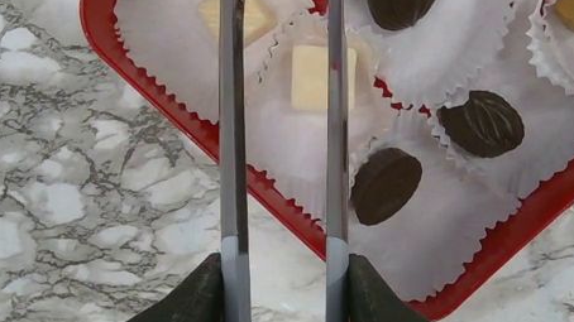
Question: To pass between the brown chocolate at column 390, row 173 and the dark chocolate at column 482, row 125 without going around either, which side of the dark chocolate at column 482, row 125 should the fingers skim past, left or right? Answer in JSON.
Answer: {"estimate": "left"}

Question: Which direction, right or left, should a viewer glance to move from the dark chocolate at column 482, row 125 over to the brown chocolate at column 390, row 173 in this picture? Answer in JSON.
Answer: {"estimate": "left"}

